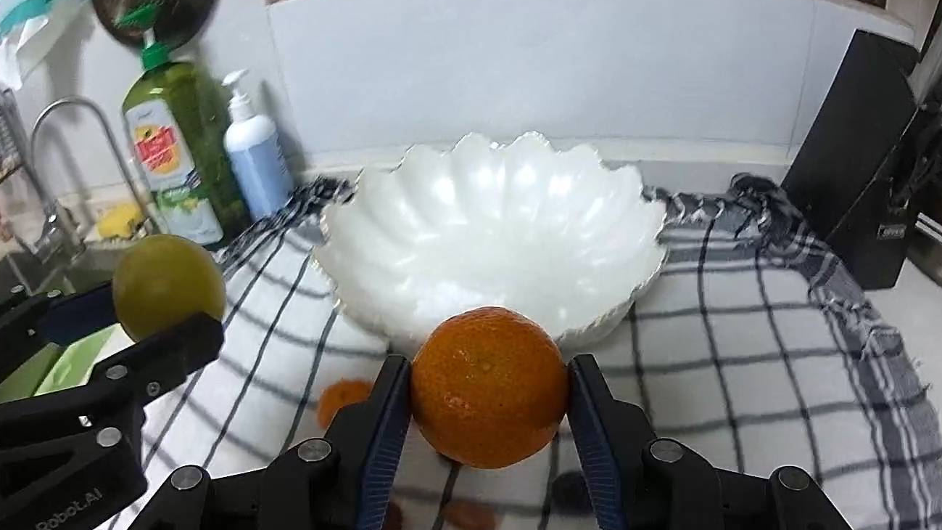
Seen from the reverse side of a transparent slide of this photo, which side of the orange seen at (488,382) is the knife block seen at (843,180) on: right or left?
Left
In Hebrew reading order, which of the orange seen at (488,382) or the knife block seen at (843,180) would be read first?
The knife block
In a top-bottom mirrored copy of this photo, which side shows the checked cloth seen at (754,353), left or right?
Right
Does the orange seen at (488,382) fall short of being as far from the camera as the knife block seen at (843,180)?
Yes
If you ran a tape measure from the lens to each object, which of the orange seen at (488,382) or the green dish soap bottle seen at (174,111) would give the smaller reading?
The orange
